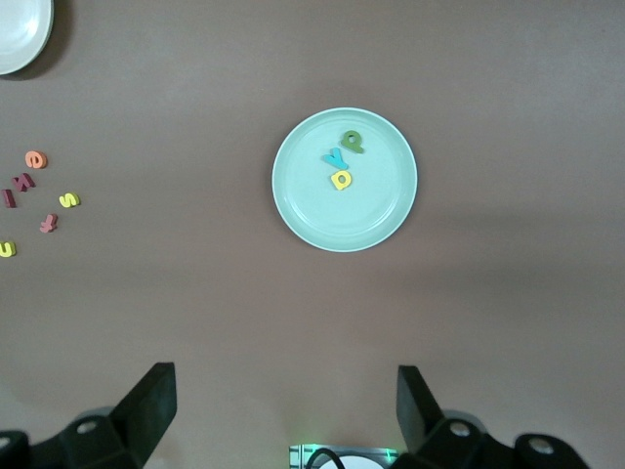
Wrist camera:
(1) Quick one: is the green plate under 10 centimeters wide? Reply YES or NO.
Solution: NO
